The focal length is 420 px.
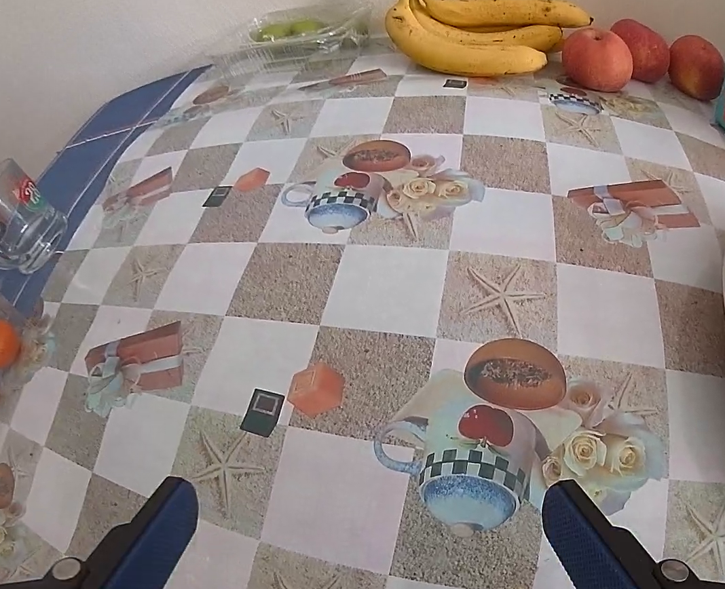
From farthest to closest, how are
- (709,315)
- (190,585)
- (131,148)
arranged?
(131,148)
(709,315)
(190,585)

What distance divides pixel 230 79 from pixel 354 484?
0.518 meters

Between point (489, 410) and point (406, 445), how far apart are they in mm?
44

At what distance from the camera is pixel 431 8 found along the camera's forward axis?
1.226 feet

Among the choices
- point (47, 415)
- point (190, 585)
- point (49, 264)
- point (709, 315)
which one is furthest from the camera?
point (49, 264)

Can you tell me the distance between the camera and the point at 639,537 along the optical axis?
138 millimetres

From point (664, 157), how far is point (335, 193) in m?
0.273

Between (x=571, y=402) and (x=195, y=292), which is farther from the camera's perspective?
(x=195, y=292)

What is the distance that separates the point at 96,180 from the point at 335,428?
0.444 metres

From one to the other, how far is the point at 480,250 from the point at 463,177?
71 millimetres

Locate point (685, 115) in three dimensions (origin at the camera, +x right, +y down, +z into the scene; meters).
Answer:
(0.322, -0.200, 0.302)

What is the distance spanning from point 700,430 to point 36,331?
0.507 meters

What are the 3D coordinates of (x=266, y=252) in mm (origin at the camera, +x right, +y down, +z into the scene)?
(-66, -30, 281)

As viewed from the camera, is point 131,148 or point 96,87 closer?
point 131,148

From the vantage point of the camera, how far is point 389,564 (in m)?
0.158

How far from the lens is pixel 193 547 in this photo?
17.6 centimetres

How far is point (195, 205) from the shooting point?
1.089 ft

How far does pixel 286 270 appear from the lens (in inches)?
10.54

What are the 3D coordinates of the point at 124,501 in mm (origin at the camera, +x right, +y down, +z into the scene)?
(-144, 118, 197)

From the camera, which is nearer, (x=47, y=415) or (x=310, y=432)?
(x=310, y=432)

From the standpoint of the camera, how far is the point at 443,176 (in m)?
0.290

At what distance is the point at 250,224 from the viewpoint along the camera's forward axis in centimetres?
30.2

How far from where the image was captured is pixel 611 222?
24.1 centimetres
